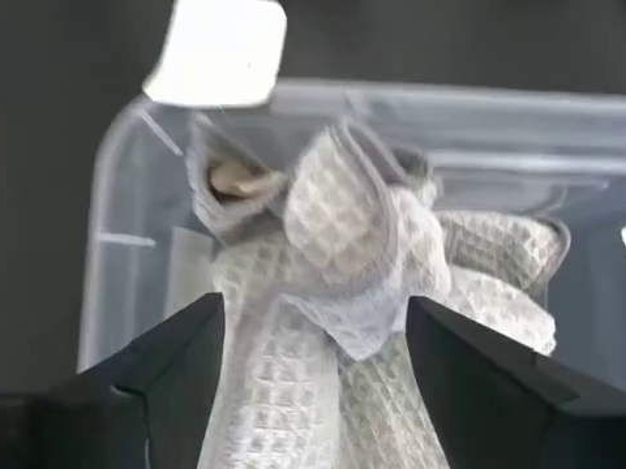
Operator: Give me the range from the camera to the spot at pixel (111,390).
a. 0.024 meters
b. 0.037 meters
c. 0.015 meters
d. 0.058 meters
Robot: d
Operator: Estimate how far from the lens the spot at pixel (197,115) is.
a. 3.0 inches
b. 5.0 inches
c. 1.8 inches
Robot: b
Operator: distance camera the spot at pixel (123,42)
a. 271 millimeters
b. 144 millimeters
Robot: a
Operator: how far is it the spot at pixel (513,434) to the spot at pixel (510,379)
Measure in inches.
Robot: 0.3 inches
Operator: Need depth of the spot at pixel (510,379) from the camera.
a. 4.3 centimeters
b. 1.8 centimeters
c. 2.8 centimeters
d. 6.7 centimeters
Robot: d
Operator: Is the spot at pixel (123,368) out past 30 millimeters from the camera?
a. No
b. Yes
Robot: b
